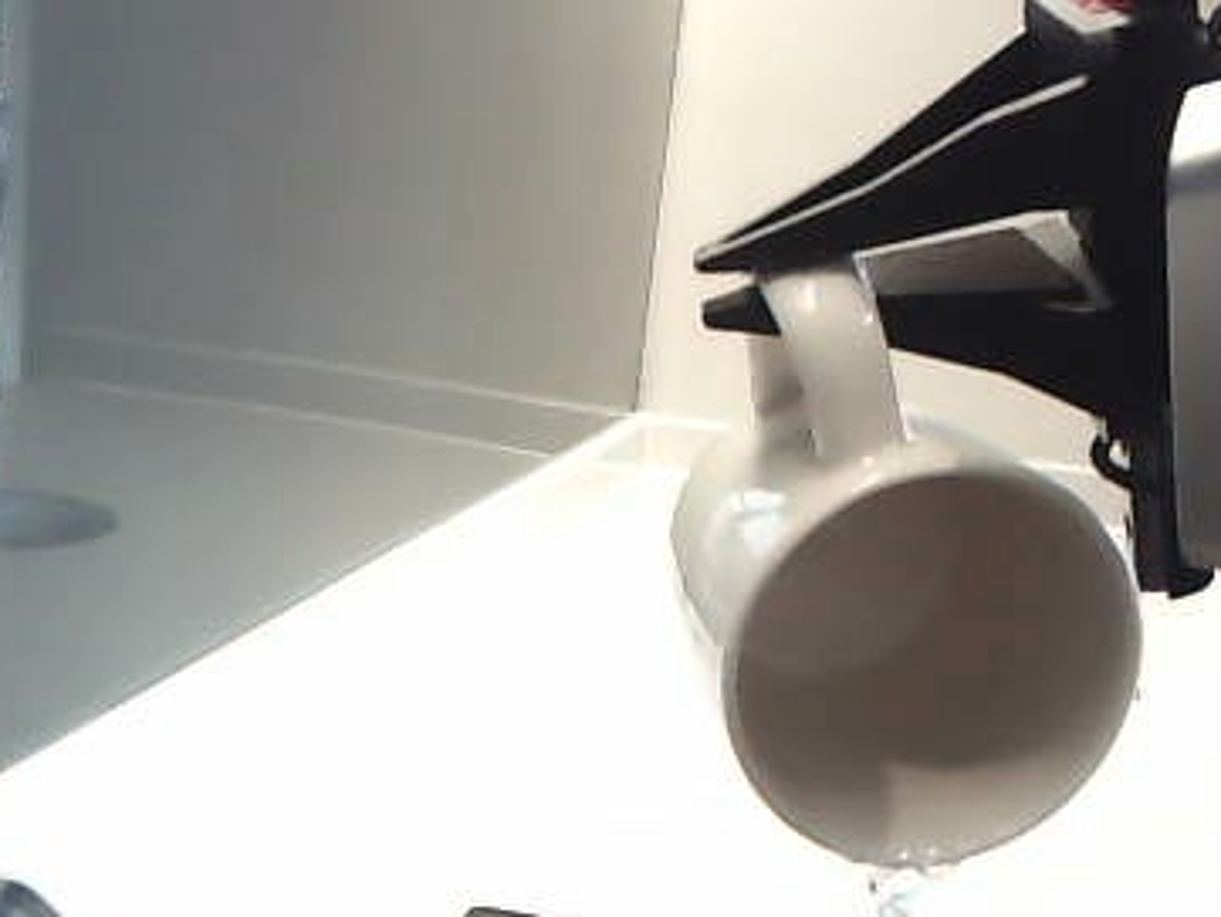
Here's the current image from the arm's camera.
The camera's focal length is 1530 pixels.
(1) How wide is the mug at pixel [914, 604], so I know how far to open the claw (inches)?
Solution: ~4.3 inches
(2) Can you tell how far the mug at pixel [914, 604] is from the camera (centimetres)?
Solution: ~34.5 centimetres
